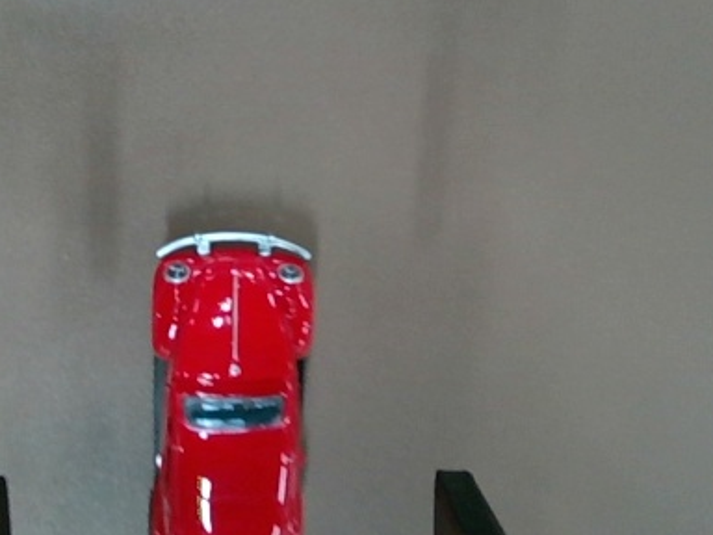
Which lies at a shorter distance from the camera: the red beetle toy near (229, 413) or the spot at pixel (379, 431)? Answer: the red beetle toy near (229, 413)
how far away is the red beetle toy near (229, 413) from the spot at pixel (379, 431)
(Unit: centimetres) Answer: 6.3 centimetres
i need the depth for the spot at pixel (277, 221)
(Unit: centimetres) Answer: 21.3 centimetres
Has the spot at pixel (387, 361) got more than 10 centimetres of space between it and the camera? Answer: yes
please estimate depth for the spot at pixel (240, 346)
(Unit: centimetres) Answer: 19.3 centimetres
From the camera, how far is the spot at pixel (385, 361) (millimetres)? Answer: 233 millimetres
